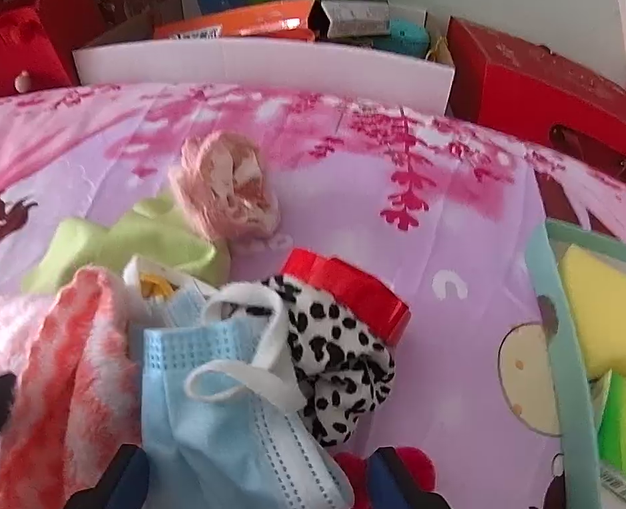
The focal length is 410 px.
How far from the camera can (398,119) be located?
335mm

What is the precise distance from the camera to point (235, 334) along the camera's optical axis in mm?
109

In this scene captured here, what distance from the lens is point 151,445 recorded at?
96 mm

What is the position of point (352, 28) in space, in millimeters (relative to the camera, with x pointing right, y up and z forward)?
(50, 246, 396)

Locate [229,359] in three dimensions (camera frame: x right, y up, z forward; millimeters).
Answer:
(-22, -28, 105)

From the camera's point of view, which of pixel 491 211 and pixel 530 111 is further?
pixel 530 111

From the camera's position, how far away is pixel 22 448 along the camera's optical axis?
9.6 centimetres

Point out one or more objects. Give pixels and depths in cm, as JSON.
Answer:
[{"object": "bed", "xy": [480, 206], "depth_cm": 26.4}, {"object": "tray", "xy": [574, 407], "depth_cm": 15.0}, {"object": "red lid", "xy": [347, 286], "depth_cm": 14.5}, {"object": "spotted cloth", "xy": [340, 367], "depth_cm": 11.8}, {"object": "green cloth", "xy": [140, 246], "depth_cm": 18.1}, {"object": "blue mask", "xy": [227, 427], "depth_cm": 9.9}]

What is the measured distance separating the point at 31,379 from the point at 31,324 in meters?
0.04

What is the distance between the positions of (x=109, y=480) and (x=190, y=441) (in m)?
0.02

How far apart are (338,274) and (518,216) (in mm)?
184

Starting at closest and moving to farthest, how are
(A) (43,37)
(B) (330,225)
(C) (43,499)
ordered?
(C) (43,499)
(B) (330,225)
(A) (43,37)

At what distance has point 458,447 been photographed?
0.495 ft

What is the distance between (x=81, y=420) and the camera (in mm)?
98

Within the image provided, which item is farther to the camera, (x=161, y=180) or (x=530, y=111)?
(x=530, y=111)

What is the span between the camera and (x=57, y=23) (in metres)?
0.35

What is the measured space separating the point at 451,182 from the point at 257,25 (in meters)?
0.25

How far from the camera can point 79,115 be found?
1.082ft
